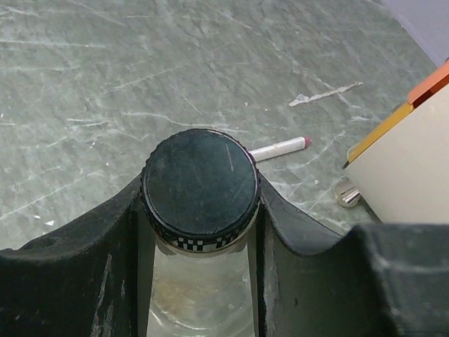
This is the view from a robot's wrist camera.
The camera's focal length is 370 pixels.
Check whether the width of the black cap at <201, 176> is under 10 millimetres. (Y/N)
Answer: N
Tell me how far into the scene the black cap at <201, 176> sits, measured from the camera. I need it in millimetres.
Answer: 88 millimetres
